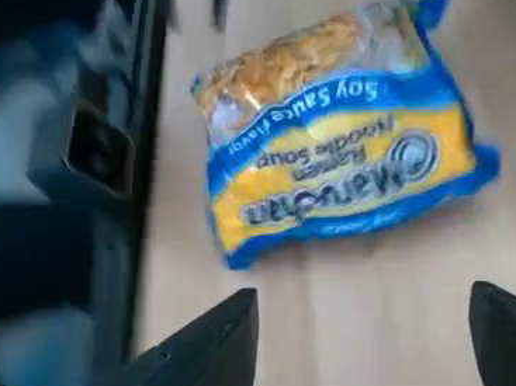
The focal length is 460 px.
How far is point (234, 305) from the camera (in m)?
0.094
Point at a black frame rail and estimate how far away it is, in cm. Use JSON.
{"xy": [144, 149], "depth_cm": 27.8}
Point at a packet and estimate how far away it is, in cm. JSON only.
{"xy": [339, 136], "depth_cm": 18.8}
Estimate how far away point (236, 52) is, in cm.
28.8
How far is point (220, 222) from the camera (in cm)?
20.7
